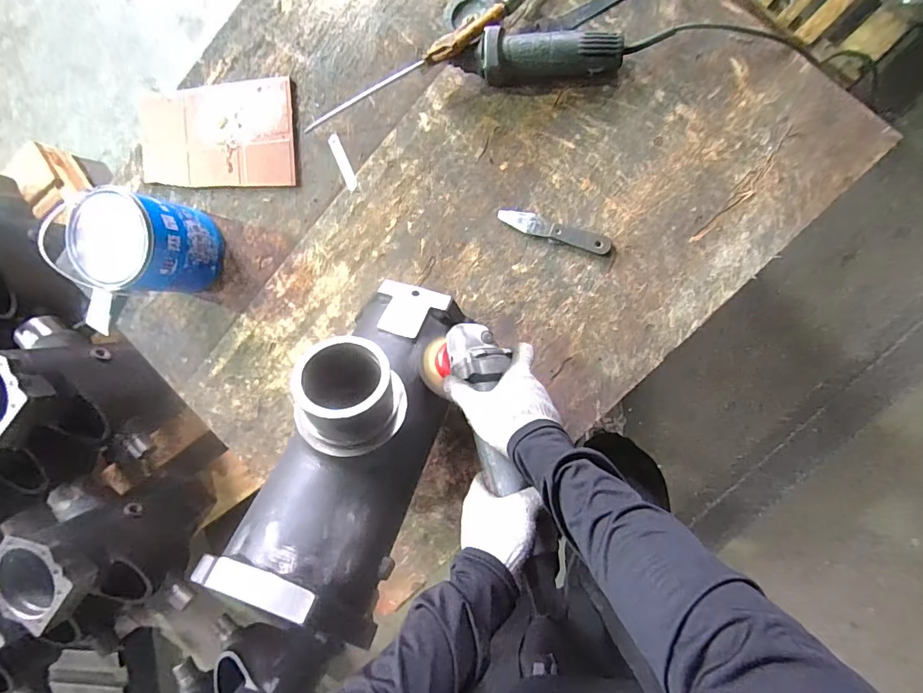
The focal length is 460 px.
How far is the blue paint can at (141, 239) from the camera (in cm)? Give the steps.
Edge pixels: (64, 238), (225, 243)
Actual size across the view ≈ 26.8 cm
Apparent size = √((225 - 64)² + (243 - 238)²) = 161 px
Distance = focal length · actual size / apparent size = 460 · 26.8 / 161 = 76.6 cm
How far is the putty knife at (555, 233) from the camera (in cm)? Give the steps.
Edge pixels: (497, 213), (611, 250)
Actual size across the view ≈ 18.9 cm
Apparent size = √((611 - 497)² + (250 - 213)²) = 120 px
Distance = focal length · actual size / apparent size = 460 · 18.9 / 120 = 72.5 cm
